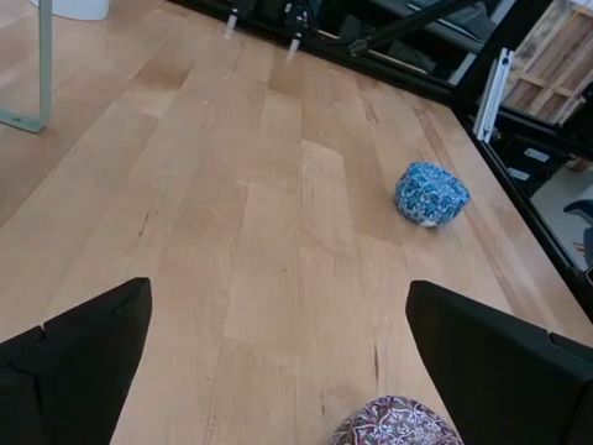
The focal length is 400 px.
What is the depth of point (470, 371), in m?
0.080
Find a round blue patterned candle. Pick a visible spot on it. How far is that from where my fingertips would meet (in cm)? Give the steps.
Where the fingertips would meet: at (277, 296), depth ≈ 11.0 cm
Round blue patterned candle: at (433, 197), depth ≈ 36.4 cm
Ahead = object depth - fingertip depth = 36.4 - 11.0 = 25.4 cm
Right of the fingertips ≈ 16.5 cm
Down from the fingertips ≈ -4.6 cm
Distance = √(ahead² + right² + down²) = √(25.4² + 16.5² + (-4.6)²) = 30.6 cm
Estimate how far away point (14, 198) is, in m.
0.254
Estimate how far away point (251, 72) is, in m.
0.536
